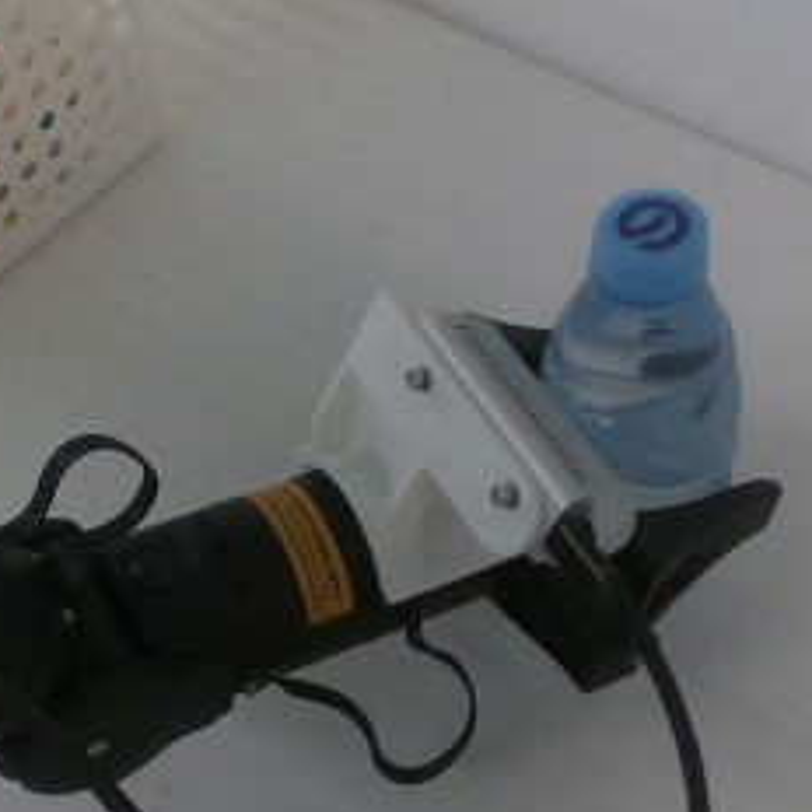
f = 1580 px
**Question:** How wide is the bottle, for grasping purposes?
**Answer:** 0.054 metres

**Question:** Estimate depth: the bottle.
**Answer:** 0.447 metres

